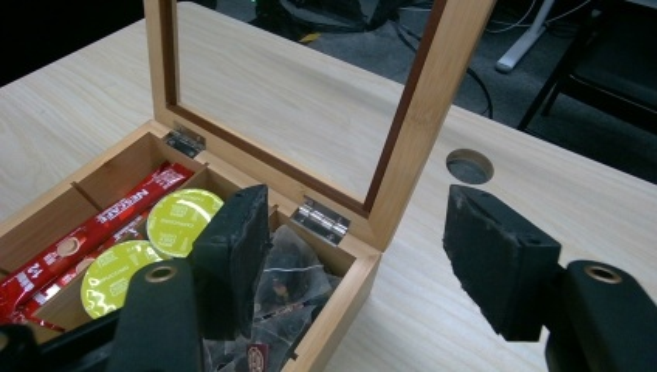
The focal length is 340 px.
The spot at pixel <598, 248> is at a depth of 11.9 inches.
Measured from the camera, the spot at pixel <636, 82> is 30.9 inches away.
Relative to the camera, the spot at pixel <509, 258> sits at a depth of 2.8 inches.
The photo places the spot at pixel <468, 237> at a depth of 3.5 inches.
The z-distance from the camera to the spot at pixel <121, 130> is 15.3 inches.
Along the camera's viewing axis, the spot at pixel <183, 251> is 8.7 inches out.
The z-distance from the camera to the spot at pixel <541, 244> is 2.7 inches.
